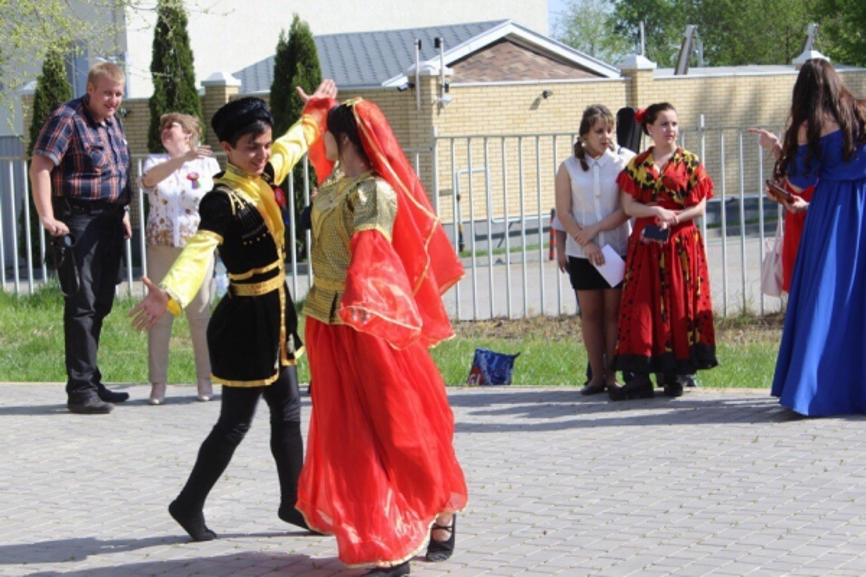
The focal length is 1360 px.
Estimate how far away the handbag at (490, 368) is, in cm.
961.7
